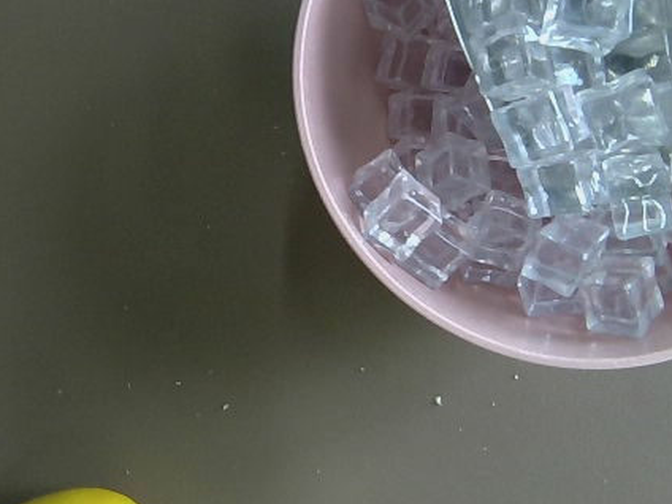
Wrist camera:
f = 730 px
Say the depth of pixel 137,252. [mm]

343 millimeters.

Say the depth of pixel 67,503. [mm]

305 millimeters.

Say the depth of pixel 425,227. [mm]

282 millimeters.

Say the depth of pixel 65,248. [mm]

342 millimeters.

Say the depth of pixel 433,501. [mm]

349 millimeters.

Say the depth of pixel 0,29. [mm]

340 millimeters.

